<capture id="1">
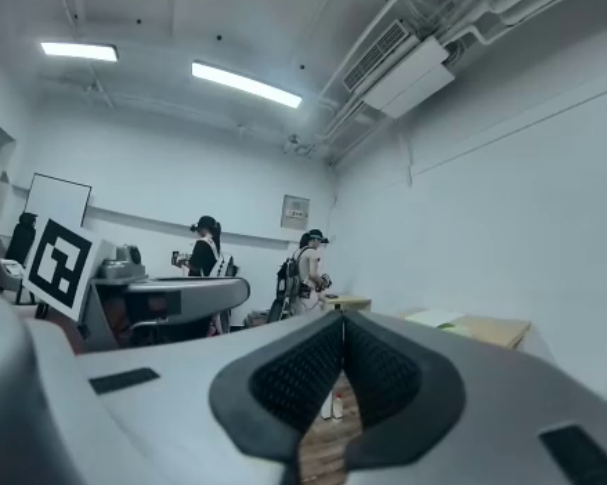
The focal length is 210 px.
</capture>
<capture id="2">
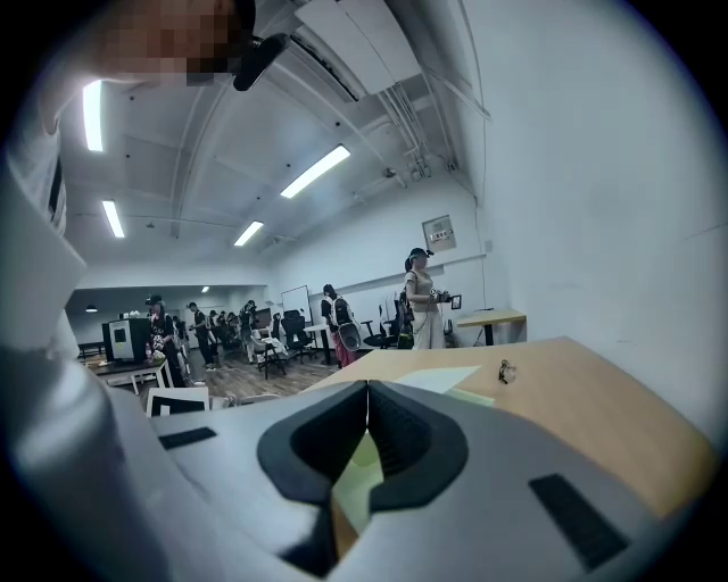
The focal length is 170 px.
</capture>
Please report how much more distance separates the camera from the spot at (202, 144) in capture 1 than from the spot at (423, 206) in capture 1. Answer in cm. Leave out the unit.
115.9
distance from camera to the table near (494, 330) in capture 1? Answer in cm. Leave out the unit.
91.4
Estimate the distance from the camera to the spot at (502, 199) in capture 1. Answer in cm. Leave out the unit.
114.0
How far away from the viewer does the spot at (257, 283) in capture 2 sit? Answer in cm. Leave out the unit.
506.3
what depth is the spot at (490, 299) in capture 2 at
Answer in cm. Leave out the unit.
233.2
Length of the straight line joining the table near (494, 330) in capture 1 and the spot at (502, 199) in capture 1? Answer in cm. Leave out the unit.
98.7
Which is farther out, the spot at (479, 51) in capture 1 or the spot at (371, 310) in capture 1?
spot at (371, 310) in capture 1
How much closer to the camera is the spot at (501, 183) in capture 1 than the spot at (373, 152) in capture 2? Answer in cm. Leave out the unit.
118.1
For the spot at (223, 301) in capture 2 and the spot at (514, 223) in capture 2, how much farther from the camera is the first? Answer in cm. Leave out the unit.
380.2
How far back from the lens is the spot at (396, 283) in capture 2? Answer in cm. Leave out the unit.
315.2
